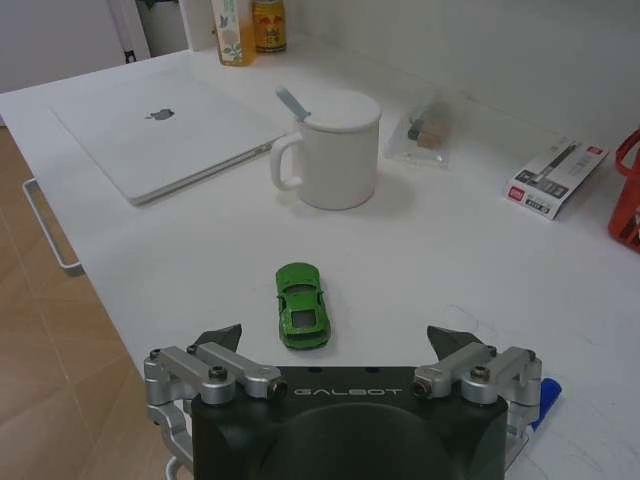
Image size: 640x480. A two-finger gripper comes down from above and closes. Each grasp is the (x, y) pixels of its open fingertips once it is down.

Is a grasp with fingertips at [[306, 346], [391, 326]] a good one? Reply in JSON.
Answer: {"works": false, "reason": "finger_hits_object"}

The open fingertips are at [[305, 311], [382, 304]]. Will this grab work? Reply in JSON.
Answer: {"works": false, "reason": "finger_hits_object"}

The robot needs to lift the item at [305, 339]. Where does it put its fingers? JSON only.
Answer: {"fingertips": [[265, 310], [335, 303]]}

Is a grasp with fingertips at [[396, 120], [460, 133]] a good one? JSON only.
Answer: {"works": true}

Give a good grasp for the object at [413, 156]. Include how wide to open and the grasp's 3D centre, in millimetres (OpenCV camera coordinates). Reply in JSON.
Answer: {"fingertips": [[397, 118], [461, 131]], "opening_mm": 90, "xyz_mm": [157, -162, 540]}

